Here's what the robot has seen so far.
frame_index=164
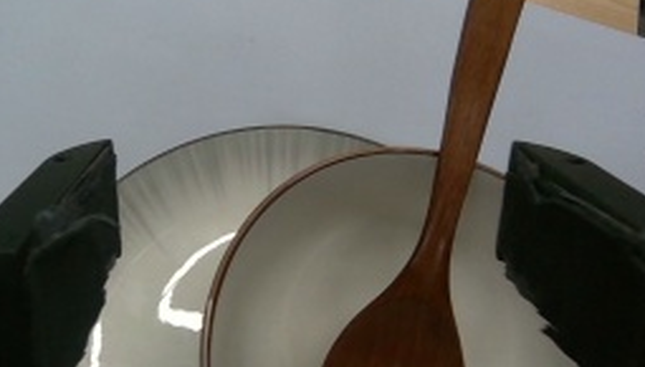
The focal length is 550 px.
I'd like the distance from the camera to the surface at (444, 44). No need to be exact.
287 millimeters.
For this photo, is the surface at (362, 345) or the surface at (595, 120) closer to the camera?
The surface at (362, 345).
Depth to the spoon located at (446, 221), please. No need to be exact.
160 millimeters.
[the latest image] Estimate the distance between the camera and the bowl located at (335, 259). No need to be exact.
176 millimeters.
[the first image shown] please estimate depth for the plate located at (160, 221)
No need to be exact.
206 millimeters.
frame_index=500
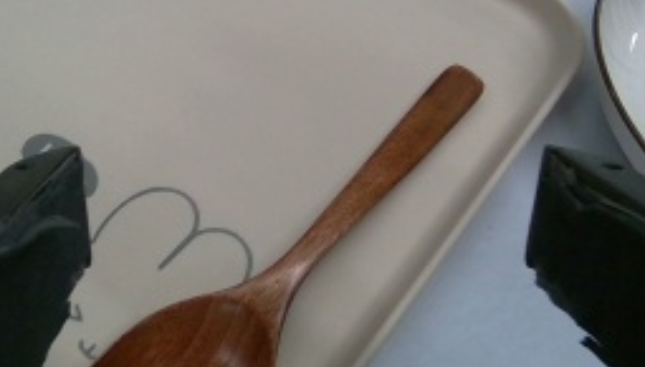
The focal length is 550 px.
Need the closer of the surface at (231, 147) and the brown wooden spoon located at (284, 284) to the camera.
The brown wooden spoon located at (284, 284).
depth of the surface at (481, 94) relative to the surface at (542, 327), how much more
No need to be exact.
37 millimeters.
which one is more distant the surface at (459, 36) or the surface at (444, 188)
The surface at (459, 36).
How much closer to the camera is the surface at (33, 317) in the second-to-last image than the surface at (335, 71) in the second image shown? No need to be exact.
147 millimeters.
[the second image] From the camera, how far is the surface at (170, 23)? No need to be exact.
214 millimeters.
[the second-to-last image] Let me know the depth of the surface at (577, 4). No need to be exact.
346 millimeters.
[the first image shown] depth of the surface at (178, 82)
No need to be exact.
256 millimeters.
